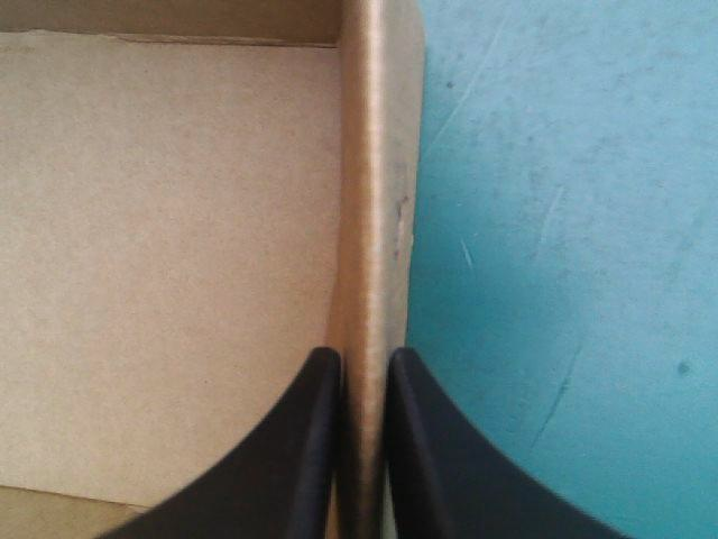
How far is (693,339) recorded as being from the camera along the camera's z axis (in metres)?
0.17

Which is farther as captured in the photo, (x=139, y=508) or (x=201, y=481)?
(x=139, y=508)

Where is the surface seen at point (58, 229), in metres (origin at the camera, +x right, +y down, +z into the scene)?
(-0.106, -0.005, 0.198)

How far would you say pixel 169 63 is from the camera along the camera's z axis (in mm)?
184

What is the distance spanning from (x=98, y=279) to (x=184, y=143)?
0.193 feet

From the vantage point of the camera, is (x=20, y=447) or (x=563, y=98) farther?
(x=20, y=447)

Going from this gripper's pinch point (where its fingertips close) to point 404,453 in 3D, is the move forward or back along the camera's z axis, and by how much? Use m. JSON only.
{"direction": "back", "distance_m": 0.030}

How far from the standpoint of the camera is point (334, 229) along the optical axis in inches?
7.30

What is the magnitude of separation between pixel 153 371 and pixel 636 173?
0.578ft

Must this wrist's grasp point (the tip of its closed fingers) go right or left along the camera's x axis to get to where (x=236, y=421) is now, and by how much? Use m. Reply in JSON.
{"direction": "left", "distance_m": 0.045}

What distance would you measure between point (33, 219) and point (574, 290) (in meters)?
0.19

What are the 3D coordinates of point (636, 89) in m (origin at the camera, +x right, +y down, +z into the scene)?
(0.085, -0.047, 0.170)

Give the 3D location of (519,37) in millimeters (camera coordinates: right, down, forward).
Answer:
(50, -64, 173)

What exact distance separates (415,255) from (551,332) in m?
0.05

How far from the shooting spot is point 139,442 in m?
0.21

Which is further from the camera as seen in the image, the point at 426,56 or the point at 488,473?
the point at 426,56

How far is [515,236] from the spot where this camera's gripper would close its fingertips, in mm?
84

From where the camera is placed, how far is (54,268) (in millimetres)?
201

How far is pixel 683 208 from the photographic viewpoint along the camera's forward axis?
17.1 centimetres

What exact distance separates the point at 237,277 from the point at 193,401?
0.05 m

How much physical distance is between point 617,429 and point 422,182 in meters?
0.10

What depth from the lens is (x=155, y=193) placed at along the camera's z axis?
0.627 feet

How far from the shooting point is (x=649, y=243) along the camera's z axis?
0.571 ft

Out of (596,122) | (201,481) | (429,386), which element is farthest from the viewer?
(596,122)

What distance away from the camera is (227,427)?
0.658ft

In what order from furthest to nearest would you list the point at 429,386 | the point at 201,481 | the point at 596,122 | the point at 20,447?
1. the point at 20,447
2. the point at 596,122
3. the point at 429,386
4. the point at 201,481

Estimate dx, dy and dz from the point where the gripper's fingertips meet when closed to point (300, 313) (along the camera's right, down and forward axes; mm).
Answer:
(-21, -8, 69)
